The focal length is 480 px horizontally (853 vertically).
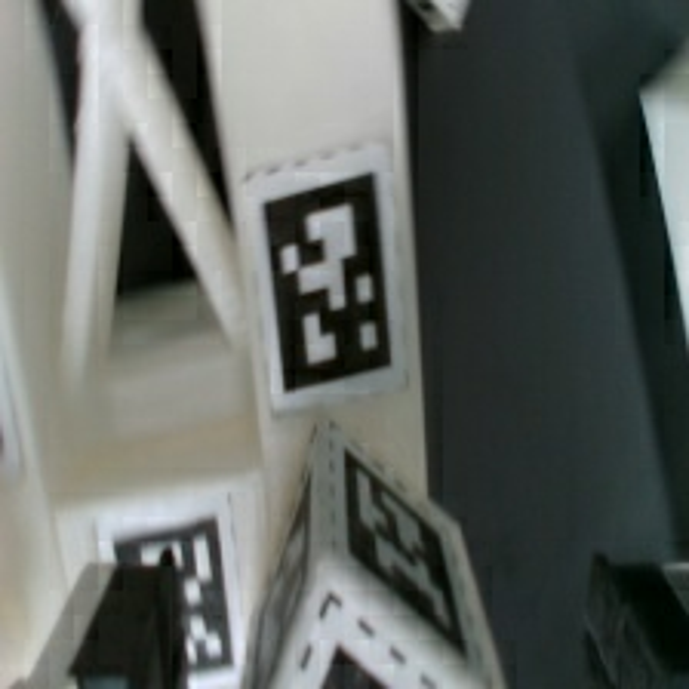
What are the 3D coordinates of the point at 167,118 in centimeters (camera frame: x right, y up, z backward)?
(-3.4, 2.3, -9.0)

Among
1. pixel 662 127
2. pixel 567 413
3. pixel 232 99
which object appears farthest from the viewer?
pixel 567 413

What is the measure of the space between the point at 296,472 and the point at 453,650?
36 millimetres

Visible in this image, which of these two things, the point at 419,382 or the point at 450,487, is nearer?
the point at 419,382

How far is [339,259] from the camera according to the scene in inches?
3.33

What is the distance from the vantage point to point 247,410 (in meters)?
0.096

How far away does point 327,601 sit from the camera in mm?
61

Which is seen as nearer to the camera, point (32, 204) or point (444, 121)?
point (32, 204)

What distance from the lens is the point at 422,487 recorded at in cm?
9.2

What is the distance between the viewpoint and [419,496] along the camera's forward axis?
0.090 metres

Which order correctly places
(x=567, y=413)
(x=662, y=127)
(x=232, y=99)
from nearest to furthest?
(x=232, y=99)
(x=662, y=127)
(x=567, y=413)

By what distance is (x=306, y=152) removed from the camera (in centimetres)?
8.2

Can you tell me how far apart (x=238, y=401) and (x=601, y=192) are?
0.156 metres

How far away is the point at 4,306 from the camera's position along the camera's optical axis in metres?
0.083

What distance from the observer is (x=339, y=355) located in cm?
8.7

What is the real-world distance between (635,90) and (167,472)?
0.181 metres

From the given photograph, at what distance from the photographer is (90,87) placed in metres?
0.087

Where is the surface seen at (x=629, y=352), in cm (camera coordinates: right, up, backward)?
(11.5, -0.3, -20.1)

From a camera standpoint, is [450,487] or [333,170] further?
[450,487]

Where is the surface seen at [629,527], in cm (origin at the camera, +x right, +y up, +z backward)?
(12.3, -4.7, -21.4)

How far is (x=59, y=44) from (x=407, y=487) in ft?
0.502

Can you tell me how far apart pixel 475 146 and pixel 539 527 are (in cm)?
9.8

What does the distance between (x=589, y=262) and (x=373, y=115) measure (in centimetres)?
14.5
